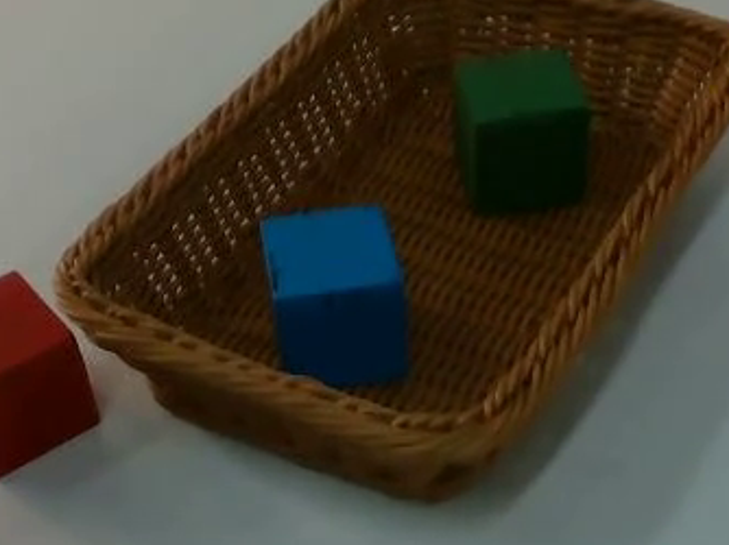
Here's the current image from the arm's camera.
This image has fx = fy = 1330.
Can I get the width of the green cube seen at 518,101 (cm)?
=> 5.6
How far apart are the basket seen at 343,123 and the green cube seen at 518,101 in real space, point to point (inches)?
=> 3.9
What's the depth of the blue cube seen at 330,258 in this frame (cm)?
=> 50.0
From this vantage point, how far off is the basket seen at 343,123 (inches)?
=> 24.6
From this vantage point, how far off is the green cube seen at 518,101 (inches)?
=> 22.1
